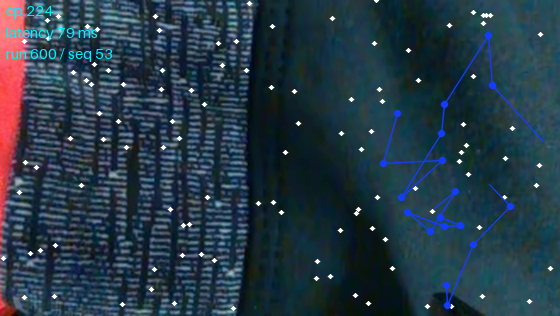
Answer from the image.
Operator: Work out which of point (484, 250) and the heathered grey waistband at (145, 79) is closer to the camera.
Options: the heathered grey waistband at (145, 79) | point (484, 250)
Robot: the heathered grey waistband at (145, 79)
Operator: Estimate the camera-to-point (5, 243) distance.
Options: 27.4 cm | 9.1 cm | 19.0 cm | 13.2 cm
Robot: 9.1 cm
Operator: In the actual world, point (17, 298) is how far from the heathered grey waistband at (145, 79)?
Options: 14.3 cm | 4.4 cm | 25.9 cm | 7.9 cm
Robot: 4.4 cm
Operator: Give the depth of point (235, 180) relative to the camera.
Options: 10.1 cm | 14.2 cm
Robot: 10.1 cm
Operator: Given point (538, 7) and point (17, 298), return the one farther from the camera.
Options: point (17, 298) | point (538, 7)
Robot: point (538, 7)
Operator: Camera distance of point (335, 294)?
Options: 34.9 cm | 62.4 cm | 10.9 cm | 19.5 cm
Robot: 10.9 cm
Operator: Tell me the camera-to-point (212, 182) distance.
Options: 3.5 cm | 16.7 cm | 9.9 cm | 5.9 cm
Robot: 9.9 cm
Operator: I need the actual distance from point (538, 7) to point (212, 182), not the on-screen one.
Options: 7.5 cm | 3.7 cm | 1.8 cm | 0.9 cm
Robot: 7.5 cm
